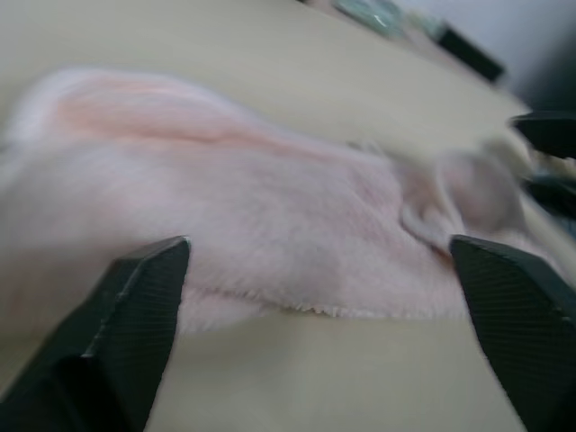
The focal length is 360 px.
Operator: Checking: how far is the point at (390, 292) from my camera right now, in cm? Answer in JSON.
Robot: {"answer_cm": 16.5}
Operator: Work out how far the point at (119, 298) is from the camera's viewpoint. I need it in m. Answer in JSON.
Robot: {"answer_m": 0.064}
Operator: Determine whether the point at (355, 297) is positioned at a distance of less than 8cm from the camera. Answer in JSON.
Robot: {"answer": false}
